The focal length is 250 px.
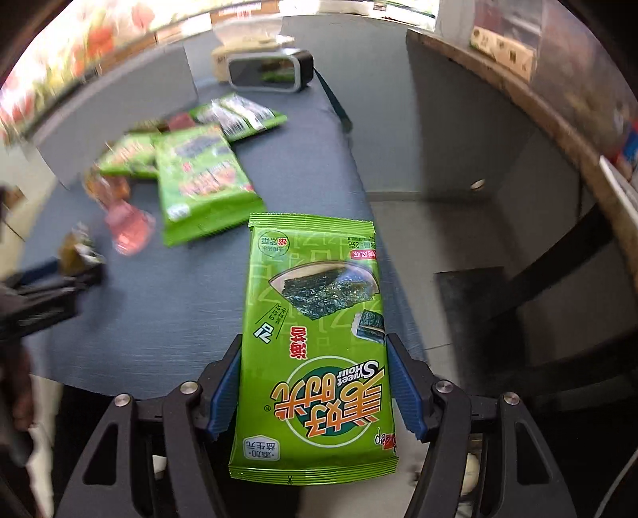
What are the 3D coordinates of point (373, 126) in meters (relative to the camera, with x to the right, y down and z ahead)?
(0.187, -0.470, 0.655)

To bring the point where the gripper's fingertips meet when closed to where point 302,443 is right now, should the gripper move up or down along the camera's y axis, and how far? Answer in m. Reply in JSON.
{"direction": "down", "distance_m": 0.033}

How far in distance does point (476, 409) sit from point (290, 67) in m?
0.399

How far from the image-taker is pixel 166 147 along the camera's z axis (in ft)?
0.581

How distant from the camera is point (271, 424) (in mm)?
87

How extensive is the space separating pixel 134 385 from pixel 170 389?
0.110 feet

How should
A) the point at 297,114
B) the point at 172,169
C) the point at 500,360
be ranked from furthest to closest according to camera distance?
the point at 500,360
the point at 297,114
the point at 172,169

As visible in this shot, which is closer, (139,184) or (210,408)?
(210,408)

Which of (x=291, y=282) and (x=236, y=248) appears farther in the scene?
(x=236, y=248)

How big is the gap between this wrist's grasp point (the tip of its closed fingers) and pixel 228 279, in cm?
7.8

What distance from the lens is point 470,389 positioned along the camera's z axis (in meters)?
0.640

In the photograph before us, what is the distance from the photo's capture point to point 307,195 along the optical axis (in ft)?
0.644

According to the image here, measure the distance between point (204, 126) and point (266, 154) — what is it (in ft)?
0.257

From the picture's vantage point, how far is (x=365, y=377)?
101mm

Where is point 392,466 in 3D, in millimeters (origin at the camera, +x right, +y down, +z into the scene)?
(35, 86, 82)

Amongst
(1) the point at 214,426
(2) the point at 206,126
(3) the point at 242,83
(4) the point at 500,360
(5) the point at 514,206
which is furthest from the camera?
(5) the point at 514,206

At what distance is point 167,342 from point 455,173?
3.609 ft

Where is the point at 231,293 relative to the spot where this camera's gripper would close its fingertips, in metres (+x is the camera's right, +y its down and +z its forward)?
(-0.058, -0.024, 0.031)

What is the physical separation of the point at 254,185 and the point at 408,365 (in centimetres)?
18.5

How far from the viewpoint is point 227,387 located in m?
0.081

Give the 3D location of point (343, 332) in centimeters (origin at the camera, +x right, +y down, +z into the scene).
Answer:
(1.3, 2.6, 11.0)

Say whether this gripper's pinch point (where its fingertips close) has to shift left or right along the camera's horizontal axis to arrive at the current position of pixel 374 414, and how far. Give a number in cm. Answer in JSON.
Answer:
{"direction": "right", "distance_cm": 2.5}

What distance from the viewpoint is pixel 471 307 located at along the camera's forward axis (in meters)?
0.767

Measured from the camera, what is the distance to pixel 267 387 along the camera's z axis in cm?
9.4

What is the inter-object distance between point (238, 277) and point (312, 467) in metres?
0.127

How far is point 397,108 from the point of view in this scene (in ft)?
1.947

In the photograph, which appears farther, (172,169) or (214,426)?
(172,169)
